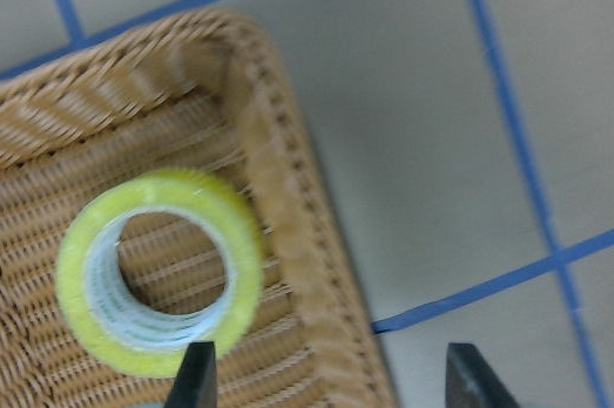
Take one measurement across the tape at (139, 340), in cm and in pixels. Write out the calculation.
True size ≈ 12.1 cm
Opposite edges: (64, 313), (260, 235)
Size in the image = √((260 - 64)² + (313 - 235)²) = 211 px
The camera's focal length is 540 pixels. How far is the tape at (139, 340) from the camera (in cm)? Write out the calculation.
Depth = focal length × true size / size in the image = 540 × 12.1 / 211 = 31.0 cm
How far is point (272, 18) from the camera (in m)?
0.374
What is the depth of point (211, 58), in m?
0.299
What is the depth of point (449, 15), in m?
0.373
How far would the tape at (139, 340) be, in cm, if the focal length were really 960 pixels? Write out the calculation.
Depth = focal length × true size / size in the image = 960 × 12.1 / 211 = 55.1 cm
